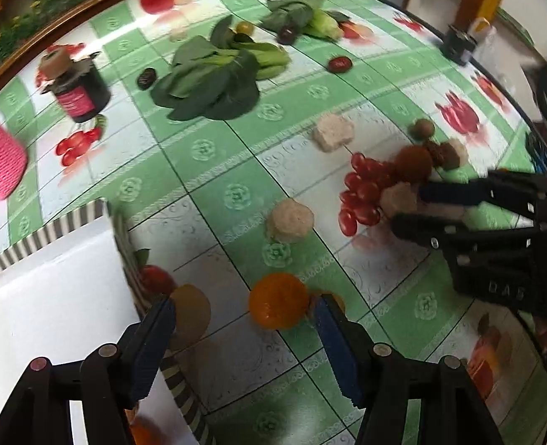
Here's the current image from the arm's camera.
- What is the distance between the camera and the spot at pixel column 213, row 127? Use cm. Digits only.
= 20.4
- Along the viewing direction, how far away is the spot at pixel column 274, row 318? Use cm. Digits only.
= 12.9
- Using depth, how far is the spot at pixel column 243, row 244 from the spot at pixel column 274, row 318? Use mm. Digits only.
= 58
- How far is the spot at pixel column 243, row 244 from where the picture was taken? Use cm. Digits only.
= 17.0
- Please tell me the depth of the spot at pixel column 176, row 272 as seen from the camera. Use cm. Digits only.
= 16.0
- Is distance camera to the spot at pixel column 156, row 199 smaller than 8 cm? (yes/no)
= no
